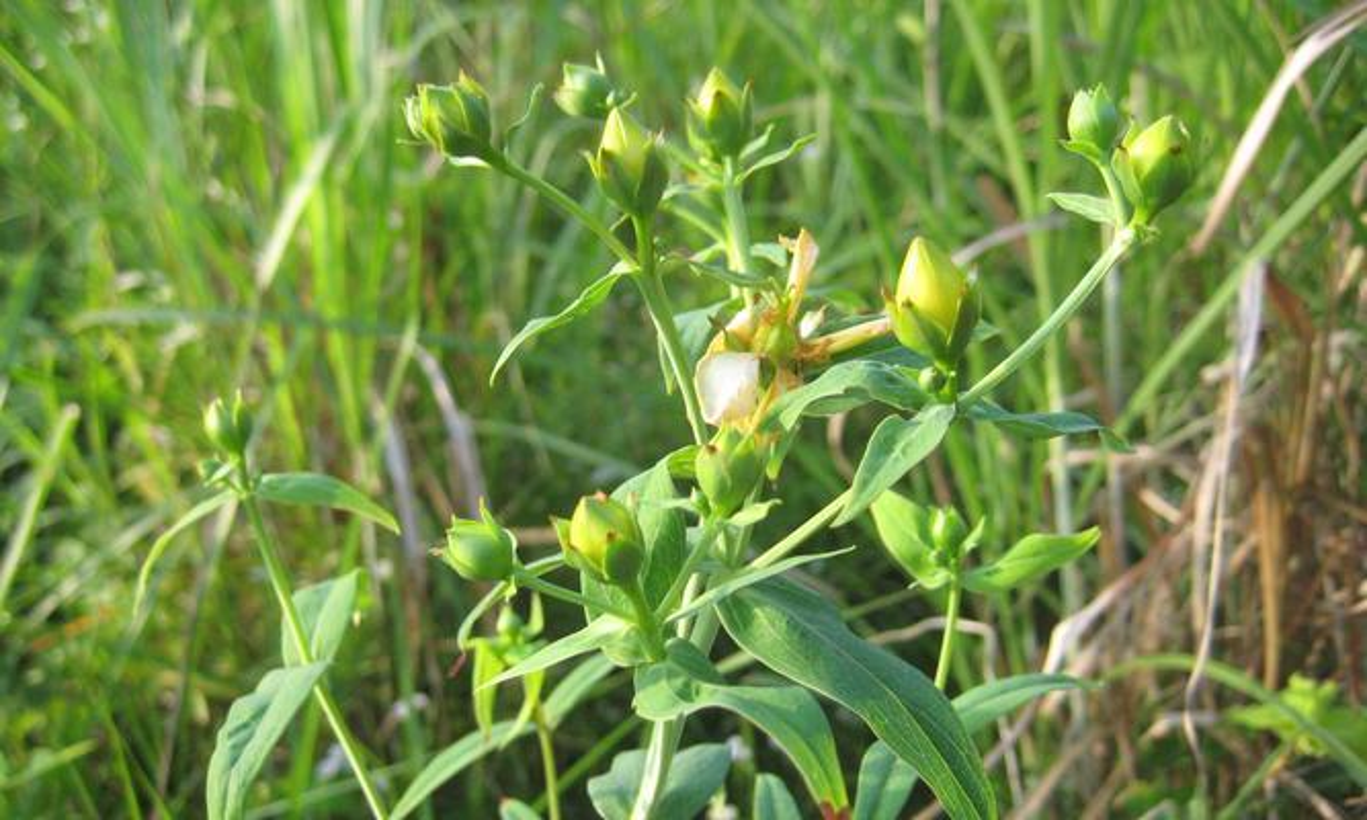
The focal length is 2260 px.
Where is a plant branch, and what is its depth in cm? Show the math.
Pixel: (1056, 316)
Opposite edges: (970, 402), (1136, 234)
Size in the image = sqrt((1136 - 970)^2 + (402 - 234)^2) = 236 px
True size ≈ 3.3 cm
Depth = focal length * true size / size in the image = 2260 * 3.3 / 236 = 31.6 cm
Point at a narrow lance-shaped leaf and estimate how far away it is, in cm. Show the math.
Pixel: (322, 495)
Opposite edges: (259, 480), (398, 523)
Size in the image = sqrt((398 - 259)^2 + (523 - 480)^2) = 145 px
True size ≈ 2.4 cm
Depth = focal length * true size / size in the image = 2260 * 2.4 / 145 = 37.4 cm
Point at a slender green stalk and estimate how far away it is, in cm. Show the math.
Pixel: (667, 324)
Opposite edges: (634, 218), (699, 443)
Size in the image = sqrt((699 - 634)^2 + (443 - 218)^2) = 234 px
True size ≈ 3.3 cm
Depth = focal length * true size / size in the image = 2260 * 3.3 / 234 = 31.9 cm
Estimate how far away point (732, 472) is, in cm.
30.7
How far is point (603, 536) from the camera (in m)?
0.304
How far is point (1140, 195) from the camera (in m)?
0.321
